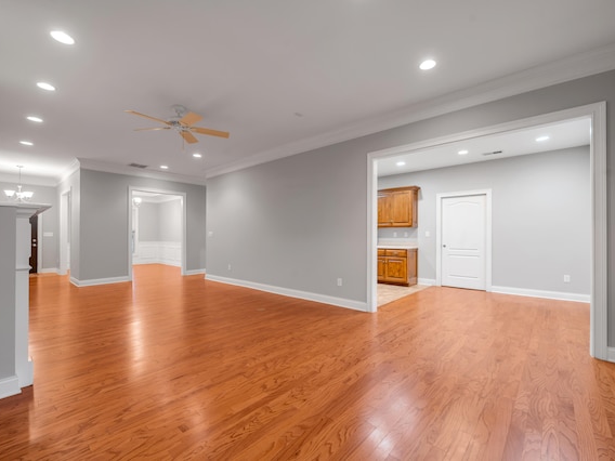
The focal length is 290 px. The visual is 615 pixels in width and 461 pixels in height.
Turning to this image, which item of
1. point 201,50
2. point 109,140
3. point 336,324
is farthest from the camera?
point 109,140

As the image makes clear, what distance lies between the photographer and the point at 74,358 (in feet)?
9.16

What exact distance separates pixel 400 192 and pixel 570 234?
3261 millimetres

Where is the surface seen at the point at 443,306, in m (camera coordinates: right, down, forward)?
(2.21, 1.24, 4.75)

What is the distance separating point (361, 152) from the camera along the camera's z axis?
180 inches

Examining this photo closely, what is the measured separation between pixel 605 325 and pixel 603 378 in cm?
57

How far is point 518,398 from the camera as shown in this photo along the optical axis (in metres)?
2.07

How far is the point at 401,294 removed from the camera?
5665mm

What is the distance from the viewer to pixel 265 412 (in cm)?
193

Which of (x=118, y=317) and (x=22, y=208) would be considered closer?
(x=22, y=208)

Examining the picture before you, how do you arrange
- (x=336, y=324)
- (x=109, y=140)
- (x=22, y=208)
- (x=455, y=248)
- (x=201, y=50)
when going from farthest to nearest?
(x=455, y=248) → (x=109, y=140) → (x=336, y=324) → (x=201, y=50) → (x=22, y=208)

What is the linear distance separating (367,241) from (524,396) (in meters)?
2.66

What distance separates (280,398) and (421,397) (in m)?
1.01

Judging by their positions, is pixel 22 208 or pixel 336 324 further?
pixel 336 324

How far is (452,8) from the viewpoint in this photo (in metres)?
2.19

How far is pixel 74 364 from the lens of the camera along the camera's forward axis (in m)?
2.67

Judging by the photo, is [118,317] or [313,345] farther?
[118,317]

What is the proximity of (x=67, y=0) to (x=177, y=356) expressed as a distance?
297cm

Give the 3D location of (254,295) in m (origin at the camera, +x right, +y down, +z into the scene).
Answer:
(-1.00, 1.25, 5.66)

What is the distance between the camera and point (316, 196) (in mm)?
5205

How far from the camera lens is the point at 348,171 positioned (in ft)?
15.5

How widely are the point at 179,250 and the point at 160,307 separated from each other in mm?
6761

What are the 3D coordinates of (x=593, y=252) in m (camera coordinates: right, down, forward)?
(2.69, 0.21, 2.72)
